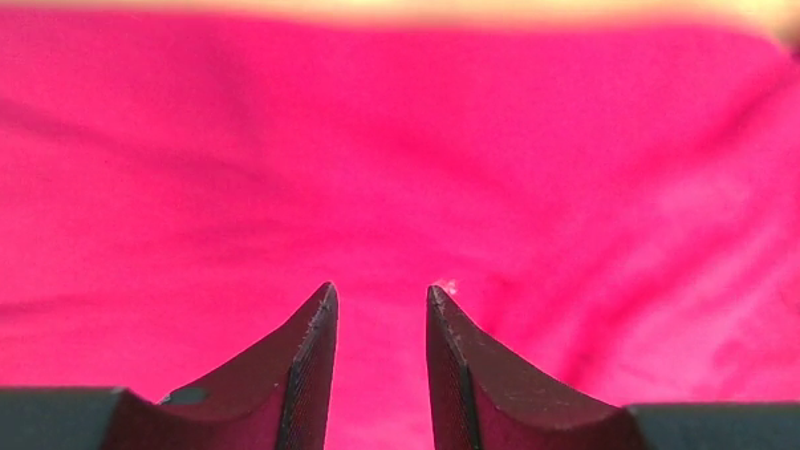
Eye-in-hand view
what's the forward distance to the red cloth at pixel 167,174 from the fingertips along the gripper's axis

4.8 cm.

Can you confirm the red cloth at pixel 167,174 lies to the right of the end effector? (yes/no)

No.

